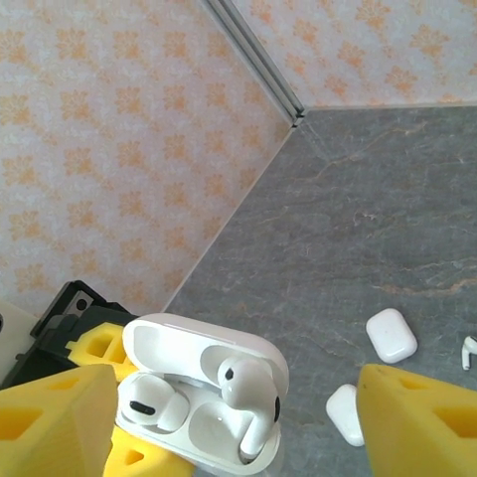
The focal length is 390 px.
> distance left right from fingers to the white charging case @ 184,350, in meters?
0.017 left
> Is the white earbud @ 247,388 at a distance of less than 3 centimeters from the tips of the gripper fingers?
Yes
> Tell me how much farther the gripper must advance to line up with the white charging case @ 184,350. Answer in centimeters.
3.0
